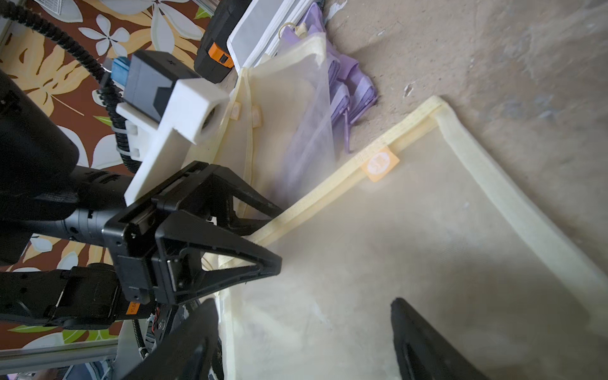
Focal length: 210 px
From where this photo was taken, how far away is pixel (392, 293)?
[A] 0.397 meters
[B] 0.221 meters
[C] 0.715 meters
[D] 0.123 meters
D
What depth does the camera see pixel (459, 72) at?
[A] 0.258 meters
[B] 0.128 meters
B
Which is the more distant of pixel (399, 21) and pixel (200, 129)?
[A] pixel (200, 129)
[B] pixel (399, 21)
B
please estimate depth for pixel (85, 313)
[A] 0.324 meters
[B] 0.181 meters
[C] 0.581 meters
A
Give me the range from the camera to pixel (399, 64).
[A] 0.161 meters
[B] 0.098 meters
A
